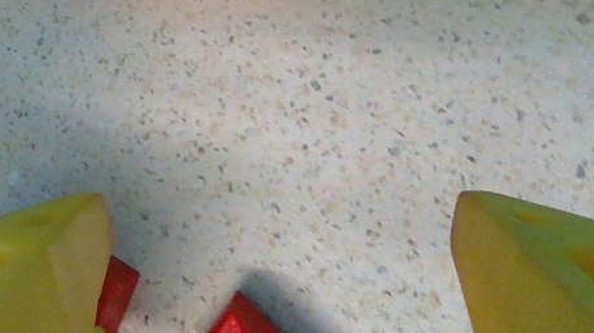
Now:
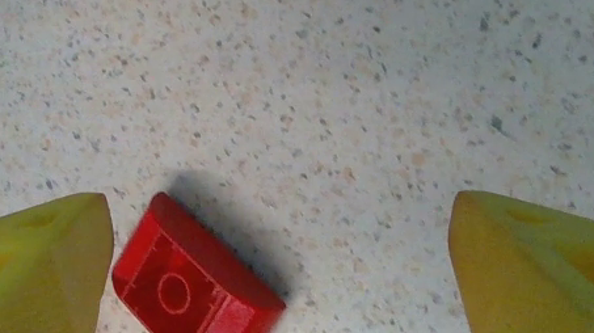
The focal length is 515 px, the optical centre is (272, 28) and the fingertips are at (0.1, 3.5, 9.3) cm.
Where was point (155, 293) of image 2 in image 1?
out of view
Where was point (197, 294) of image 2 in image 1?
out of view
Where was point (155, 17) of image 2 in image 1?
[237, 109]
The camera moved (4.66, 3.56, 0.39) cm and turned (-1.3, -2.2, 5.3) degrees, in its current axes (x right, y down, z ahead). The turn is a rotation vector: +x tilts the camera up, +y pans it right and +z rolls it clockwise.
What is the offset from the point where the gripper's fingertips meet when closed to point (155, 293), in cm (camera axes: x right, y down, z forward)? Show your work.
Same point in image 1: out of view, so can't triangulate
Estimated depth: about 17.7 cm
Right of the camera = (x - centre x) * depth / focal length = (155 - 272) * 17.7 / 515 = -4.0 cm
Down from the camera = (y - centre y) * depth / focal length = (293 - 28) * 17.7 / 515 = 9.1 cm
Offset = (right, down, depth) - fingertips = (-4.0, 9.1, 17.7) - (0.1, 3.5, 9.3) = (-4.1, 5.6, 8.4) cm
Between the fingers? no
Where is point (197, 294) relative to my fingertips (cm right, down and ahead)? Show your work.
Same point in image 1: out of view, so can't triangulate
Estimated depth: about 17.0 cm
Right of the camera = (x - centre x) * depth / focal length = (197 - 272) * 17.0 / 515 = -2.5 cm
Down from the camera = (y - centre y) * depth / focal length = (294 - 28) * 17.0 / 515 = 8.8 cm
Offset = (right, down, depth) - fingertips = (-2.5, 8.8, 17.0) - (0.1, 3.5, 9.3) = (-2.6, 5.3, 7.7) cm
Between the fingers? no
